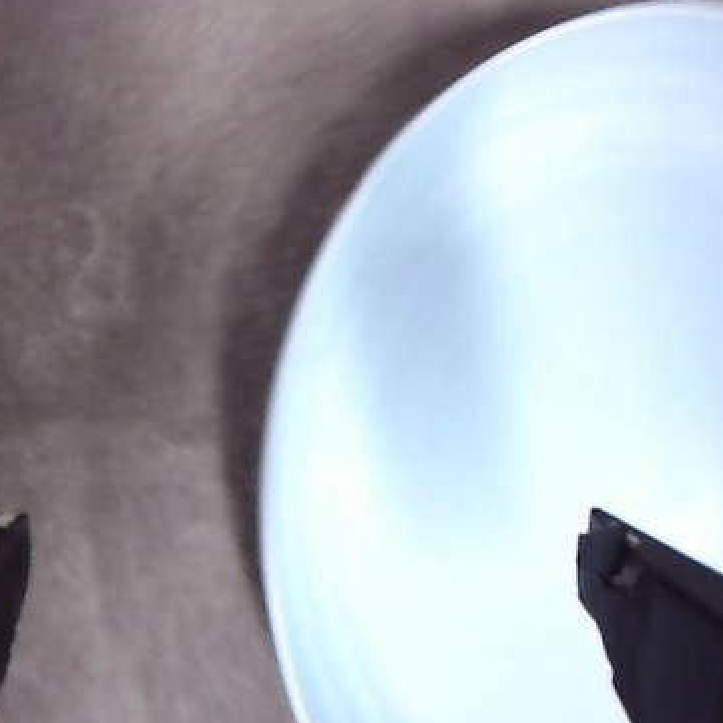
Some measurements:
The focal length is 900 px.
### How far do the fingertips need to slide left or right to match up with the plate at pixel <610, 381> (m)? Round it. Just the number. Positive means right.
+0.07

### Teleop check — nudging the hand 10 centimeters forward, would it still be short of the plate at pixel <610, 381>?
no

